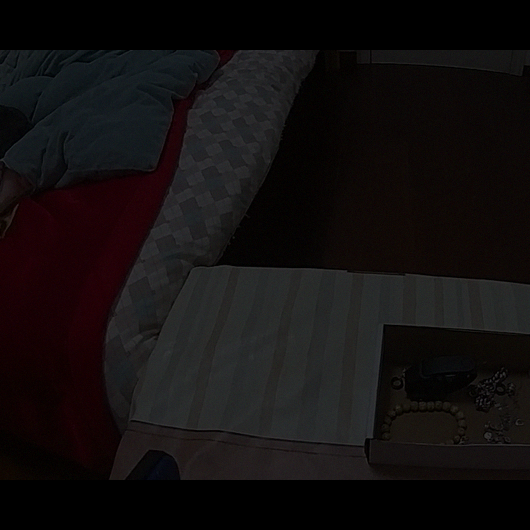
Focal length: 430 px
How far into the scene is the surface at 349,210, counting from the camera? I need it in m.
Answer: about 1.269m
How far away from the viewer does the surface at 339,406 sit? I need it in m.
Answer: about 0.406m
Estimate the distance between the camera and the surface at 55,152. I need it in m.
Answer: about 0.722m
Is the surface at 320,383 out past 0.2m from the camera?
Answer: yep
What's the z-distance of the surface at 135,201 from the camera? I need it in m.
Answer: about 0.632m
